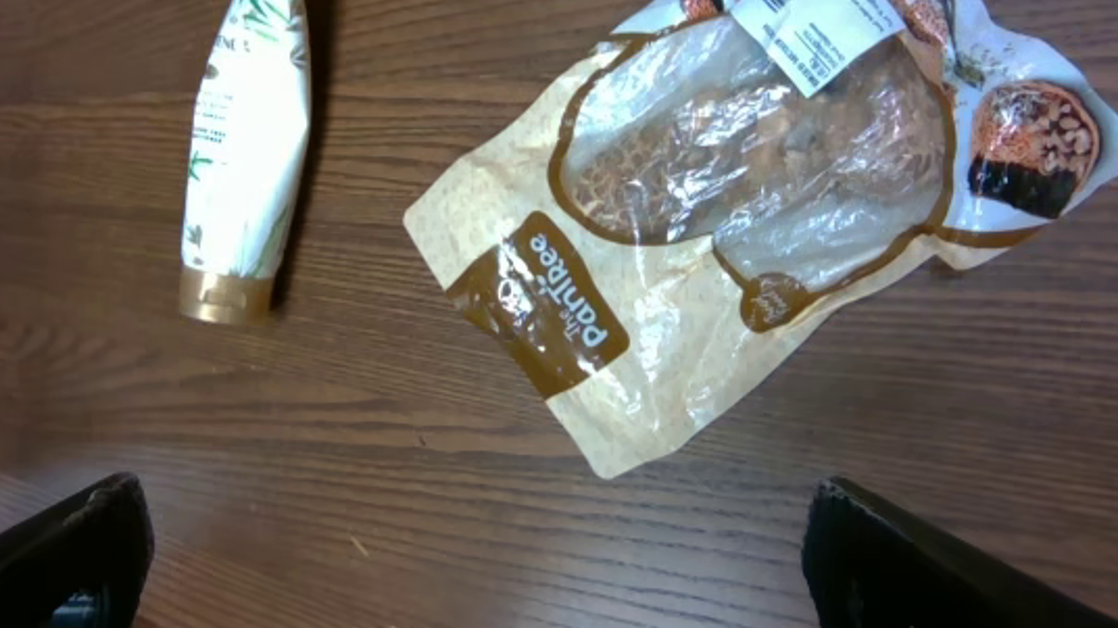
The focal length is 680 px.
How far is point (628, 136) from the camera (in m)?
0.271
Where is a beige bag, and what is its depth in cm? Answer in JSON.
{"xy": [774, 151], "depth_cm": 24.3}
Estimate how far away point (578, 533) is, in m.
0.309
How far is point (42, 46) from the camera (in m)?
0.482
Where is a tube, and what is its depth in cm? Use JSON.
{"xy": [251, 117], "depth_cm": 34.4}
